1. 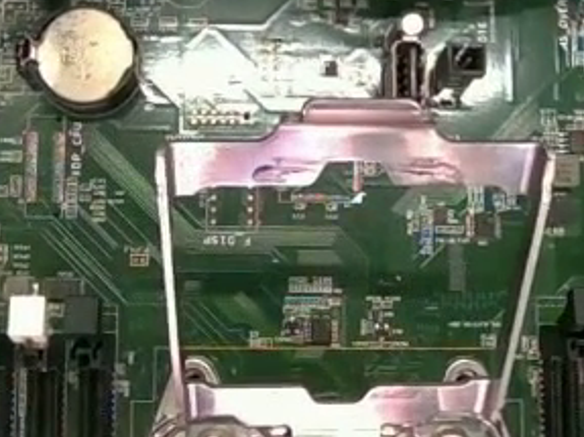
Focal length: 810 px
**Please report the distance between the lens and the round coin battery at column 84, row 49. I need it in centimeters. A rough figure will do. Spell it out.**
Seventeen centimetres

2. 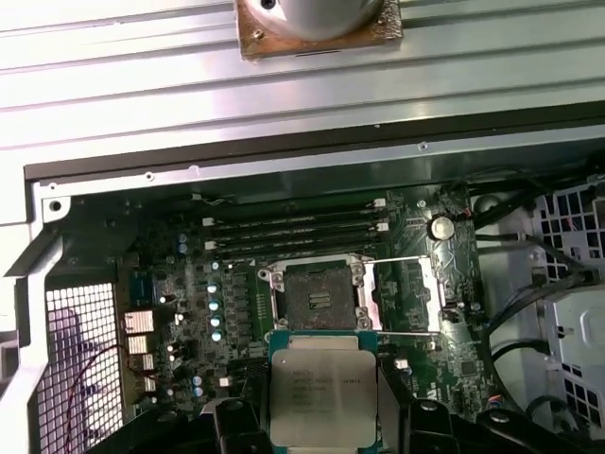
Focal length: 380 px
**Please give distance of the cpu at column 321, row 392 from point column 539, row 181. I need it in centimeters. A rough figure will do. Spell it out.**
Twenty-eight centimetres

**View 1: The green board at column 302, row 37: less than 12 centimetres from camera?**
No

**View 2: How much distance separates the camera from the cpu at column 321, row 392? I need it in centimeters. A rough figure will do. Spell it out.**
Fifteen centimetres

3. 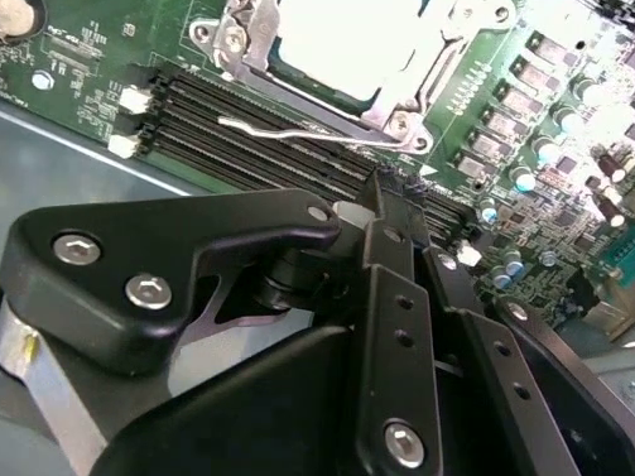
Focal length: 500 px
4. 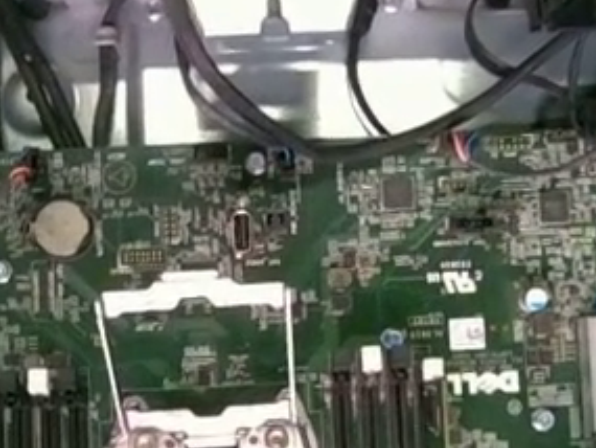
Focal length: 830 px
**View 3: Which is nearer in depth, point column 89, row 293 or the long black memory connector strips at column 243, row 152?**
Point column 89, row 293

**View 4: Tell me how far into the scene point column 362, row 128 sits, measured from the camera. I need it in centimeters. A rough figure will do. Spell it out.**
Thirty-three centimetres

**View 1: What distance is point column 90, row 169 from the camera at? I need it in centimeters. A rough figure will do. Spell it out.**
Seventeen centimetres

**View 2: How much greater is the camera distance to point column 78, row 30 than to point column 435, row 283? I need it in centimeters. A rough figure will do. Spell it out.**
Five centimetres

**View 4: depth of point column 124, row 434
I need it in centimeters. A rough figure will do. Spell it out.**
Twenty-nine centimetres

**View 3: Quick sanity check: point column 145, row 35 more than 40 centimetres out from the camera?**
No

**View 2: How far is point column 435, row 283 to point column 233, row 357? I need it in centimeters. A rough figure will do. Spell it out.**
Eighteen centimetres

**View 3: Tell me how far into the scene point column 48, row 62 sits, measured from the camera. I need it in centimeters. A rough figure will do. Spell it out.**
Twenty centimetres

